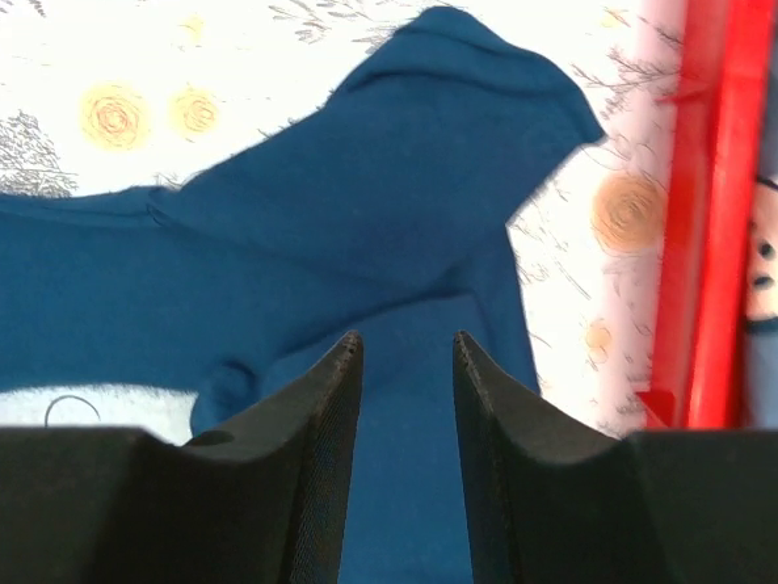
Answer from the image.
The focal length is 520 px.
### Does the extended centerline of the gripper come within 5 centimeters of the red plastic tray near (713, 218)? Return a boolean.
false

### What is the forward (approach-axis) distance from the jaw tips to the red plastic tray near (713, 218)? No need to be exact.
0.05 meters

